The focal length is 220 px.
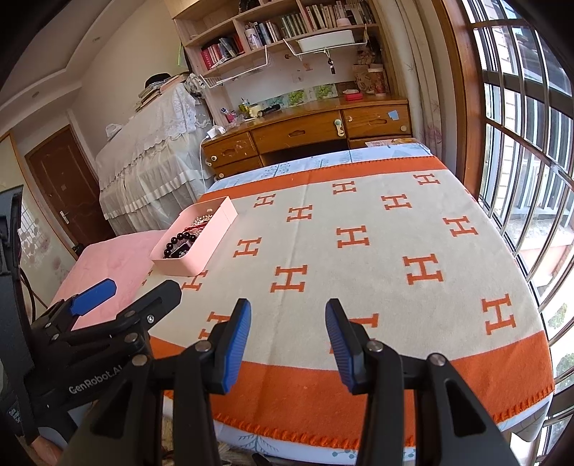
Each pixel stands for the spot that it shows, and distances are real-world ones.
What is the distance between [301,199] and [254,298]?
231 mm

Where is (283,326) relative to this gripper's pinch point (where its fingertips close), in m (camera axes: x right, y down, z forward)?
(-0.006, 0.054, 0.110)

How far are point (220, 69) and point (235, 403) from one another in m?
1.66

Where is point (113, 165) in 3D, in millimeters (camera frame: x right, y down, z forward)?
(-1620, -762, 1460)

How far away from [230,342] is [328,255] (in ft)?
0.77

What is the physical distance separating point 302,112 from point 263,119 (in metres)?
0.30

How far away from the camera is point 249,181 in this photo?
59.4cm

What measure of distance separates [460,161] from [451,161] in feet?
0.29

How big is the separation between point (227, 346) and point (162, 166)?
1519mm

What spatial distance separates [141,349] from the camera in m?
0.07

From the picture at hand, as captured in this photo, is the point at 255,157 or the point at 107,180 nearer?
the point at 255,157

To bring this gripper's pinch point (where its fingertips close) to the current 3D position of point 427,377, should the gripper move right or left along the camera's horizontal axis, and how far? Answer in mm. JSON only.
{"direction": "right", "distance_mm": 49}

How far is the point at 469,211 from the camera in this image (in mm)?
264

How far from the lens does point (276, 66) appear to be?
1157 millimetres

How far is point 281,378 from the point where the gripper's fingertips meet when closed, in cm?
11.6

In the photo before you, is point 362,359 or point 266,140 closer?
point 362,359

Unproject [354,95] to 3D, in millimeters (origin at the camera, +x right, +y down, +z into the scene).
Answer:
(352, -800, 916)

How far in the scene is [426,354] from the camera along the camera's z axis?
16.1 cm

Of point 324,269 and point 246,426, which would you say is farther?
point 324,269

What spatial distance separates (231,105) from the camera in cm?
139.8

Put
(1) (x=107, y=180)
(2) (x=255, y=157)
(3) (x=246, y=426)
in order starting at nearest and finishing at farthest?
(3) (x=246, y=426), (2) (x=255, y=157), (1) (x=107, y=180)

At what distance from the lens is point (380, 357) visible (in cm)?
6.7

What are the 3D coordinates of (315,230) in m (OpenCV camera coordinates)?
(0.045, -0.026, 0.346)

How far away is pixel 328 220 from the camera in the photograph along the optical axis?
35.8cm

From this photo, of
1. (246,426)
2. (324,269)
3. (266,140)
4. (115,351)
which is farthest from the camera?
(266,140)

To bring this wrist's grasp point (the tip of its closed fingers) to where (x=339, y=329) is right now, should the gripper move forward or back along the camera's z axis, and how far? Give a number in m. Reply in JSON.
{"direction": "back", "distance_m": 0.041}

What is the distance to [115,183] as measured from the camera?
149.6 cm
